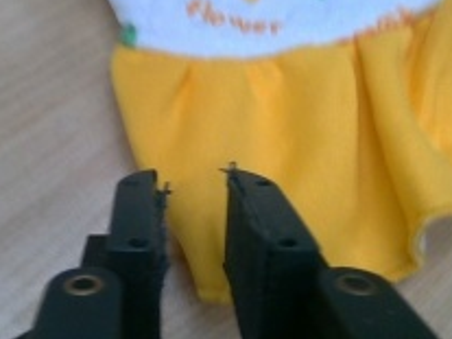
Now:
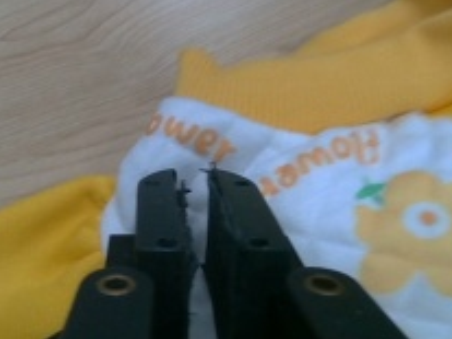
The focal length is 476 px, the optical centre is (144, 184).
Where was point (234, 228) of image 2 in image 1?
on the gripper
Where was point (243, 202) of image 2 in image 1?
on the gripper
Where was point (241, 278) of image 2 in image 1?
on the gripper
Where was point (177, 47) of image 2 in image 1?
out of view
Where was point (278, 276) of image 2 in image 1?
on the gripper
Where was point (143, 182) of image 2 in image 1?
on the gripper
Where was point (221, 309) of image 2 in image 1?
on the gripper
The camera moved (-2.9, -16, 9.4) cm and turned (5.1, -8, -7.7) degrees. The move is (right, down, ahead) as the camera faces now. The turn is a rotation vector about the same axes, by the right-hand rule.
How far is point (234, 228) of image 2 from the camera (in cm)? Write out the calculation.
In image 1: it moves with the camera, so can't triangulate
Estimated depth ≈ 8.0 cm
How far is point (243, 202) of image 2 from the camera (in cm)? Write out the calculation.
In image 1: it moves with the camera, so can't triangulate
Estimated depth ≈ 8.8 cm
